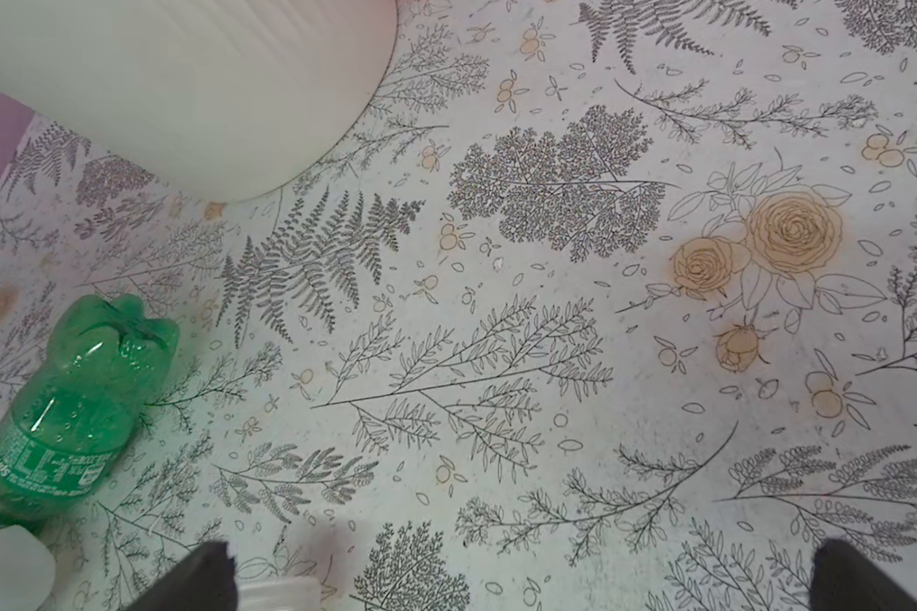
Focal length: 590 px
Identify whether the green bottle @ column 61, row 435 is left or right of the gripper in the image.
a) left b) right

a

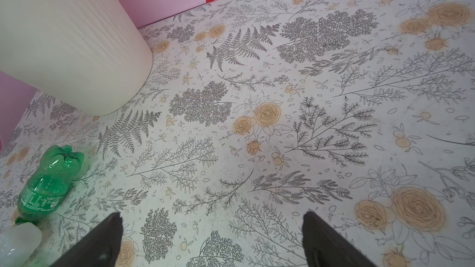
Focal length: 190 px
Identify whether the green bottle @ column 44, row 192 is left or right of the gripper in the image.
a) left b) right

a

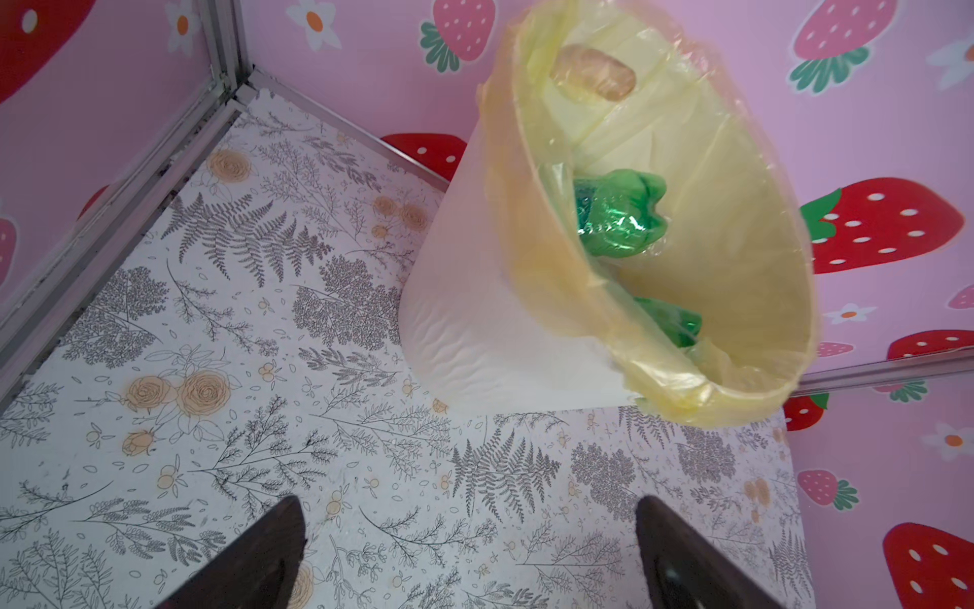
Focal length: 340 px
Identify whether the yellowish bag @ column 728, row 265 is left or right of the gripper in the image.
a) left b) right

b

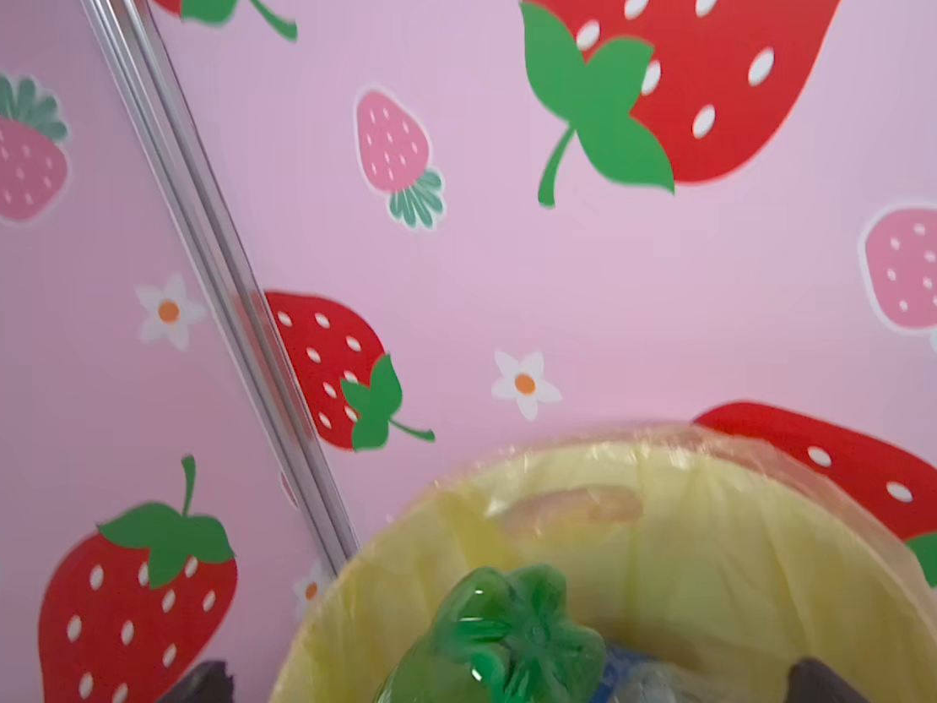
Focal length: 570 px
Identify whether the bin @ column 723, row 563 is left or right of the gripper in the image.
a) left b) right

b

